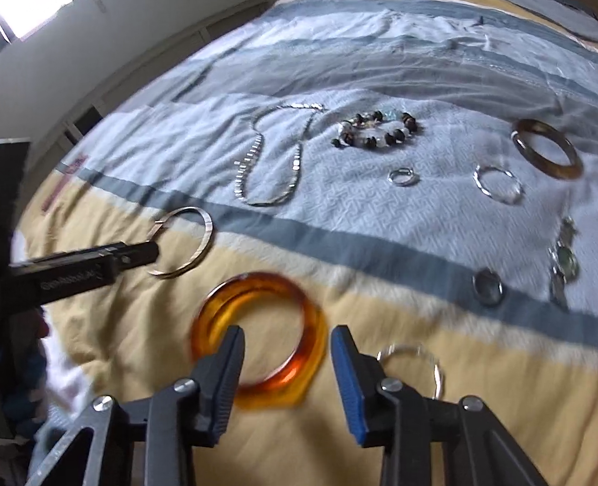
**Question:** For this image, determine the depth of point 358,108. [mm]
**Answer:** It's about 254 millimeters away.

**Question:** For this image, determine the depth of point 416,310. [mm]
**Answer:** It's about 134 millimeters away.

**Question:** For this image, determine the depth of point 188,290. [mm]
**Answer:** It's about 181 millimeters away.

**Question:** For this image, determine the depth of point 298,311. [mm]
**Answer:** It's about 154 millimeters away.

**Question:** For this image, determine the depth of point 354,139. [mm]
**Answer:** It's about 226 millimeters away.

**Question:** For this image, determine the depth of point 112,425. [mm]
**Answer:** It's about 50 millimeters away.

